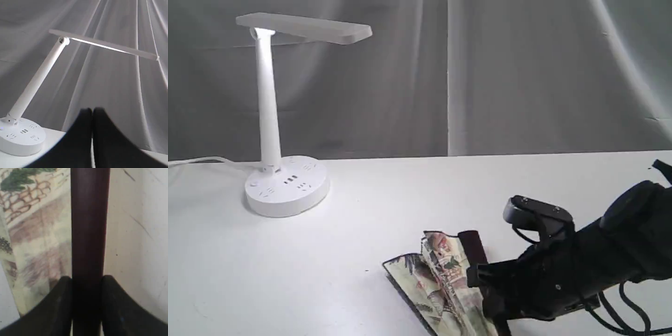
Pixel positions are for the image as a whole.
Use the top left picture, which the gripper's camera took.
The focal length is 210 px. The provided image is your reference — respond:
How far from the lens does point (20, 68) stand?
1.322 metres

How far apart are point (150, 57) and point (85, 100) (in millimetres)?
1126

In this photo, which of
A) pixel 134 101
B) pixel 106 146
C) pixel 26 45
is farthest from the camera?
pixel 134 101

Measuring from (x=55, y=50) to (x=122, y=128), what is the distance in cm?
121.4

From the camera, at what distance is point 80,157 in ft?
0.225

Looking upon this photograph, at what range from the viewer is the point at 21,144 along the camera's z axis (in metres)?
0.543

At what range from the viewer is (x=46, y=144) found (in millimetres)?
639

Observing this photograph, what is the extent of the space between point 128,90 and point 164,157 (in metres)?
0.735

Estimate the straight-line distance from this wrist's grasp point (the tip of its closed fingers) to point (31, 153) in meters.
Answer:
0.486

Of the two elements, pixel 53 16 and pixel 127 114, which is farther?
pixel 127 114

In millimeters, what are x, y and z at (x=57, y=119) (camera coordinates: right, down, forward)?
(-193, 252, 1532)

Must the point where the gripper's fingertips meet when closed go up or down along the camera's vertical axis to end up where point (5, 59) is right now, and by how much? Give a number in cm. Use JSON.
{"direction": "up", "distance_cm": 17.4}

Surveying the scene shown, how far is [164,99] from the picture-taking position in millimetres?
1679

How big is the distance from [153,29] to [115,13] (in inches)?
13.72

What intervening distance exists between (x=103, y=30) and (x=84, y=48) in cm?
18.1

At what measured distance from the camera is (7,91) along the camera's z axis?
4.376ft

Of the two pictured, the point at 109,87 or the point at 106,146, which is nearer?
the point at 106,146

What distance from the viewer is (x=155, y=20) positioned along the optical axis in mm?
1539

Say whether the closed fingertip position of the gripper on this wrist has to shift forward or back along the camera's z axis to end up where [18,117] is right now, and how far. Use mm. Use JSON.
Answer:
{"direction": "forward", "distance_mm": 483}

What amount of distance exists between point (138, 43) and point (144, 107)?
19.80 inches

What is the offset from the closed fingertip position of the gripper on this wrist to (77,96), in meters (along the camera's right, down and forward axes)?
(-0.053, 0.066, 1.399)

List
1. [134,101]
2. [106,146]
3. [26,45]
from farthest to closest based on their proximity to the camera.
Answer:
[134,101], [26,45], [106,146]

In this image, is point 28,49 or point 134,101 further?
point 134,101

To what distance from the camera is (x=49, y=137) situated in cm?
68.0

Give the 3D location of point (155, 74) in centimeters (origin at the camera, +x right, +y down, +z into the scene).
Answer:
(54.9, -7.4, 160.0)

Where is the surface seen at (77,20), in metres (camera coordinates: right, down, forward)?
(-0.045, -0.413, 1.348)

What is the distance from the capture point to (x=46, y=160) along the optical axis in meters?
0.067
